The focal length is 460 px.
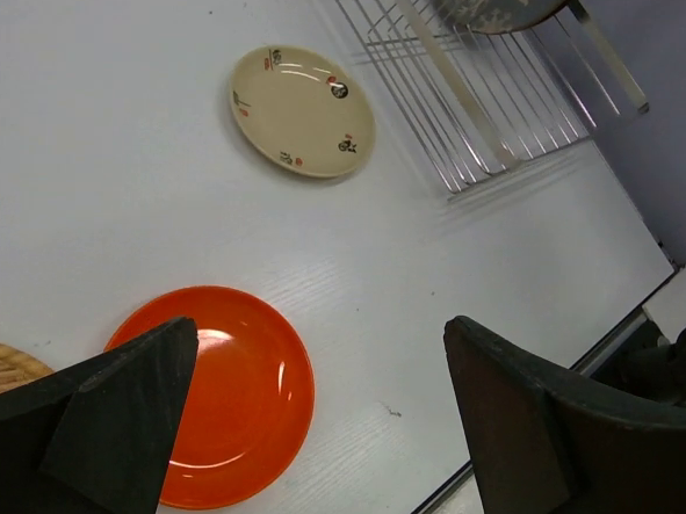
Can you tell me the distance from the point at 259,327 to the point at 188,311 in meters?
0.054

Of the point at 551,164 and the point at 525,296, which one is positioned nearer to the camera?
the point at 525,296

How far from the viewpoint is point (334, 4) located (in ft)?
1.784

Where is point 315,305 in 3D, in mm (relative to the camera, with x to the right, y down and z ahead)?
(-24, 42, 386)

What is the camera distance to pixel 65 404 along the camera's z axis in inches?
3.03

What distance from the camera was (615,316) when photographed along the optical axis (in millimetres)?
564

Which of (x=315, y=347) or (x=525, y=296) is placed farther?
(x=525, y=296)

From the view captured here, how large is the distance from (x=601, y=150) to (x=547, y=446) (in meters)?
0.786

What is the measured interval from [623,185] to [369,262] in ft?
1.755

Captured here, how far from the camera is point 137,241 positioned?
1.114ft

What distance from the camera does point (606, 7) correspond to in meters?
0.680

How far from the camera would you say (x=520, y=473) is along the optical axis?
0.090m

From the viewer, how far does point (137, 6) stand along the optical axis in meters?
0.419

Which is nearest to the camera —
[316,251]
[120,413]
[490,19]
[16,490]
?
[16,490]

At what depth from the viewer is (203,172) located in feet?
1.264

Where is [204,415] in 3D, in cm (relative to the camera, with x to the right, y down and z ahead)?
(-9.6, 11.1, 31.1)

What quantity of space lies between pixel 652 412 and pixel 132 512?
10.6cm

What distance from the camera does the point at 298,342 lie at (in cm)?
35.1

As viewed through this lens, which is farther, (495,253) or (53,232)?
(495,253)

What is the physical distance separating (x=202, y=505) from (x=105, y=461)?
0.230 meters

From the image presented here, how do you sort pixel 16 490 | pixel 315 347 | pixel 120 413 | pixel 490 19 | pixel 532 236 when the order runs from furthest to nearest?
pixel 490 19
pixel 532 236
pixel 315 347
pixel 120 413
pixel 16 490

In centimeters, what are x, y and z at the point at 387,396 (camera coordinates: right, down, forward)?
(3.8, 11.9, 38.4)

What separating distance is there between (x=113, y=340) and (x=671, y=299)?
0.688m
